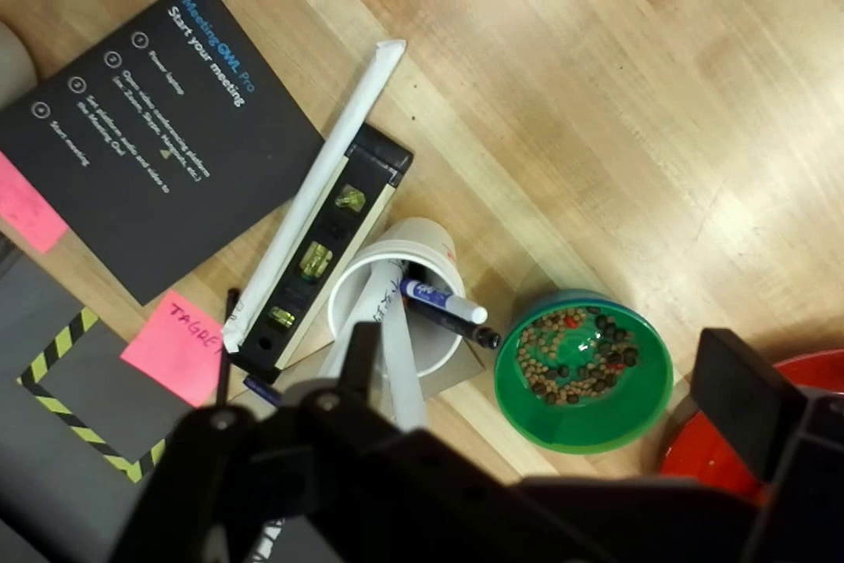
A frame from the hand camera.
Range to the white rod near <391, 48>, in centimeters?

The white rod near <391, 48> sits about 35.7 cm away.

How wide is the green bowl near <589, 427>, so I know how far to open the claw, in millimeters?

Just about 117 mm.

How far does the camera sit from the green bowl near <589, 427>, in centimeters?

Around 42.9 cm.

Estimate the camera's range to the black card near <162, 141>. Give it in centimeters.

Around 38.3 cm.

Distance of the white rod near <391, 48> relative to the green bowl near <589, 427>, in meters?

Straight line: 0.300 m.

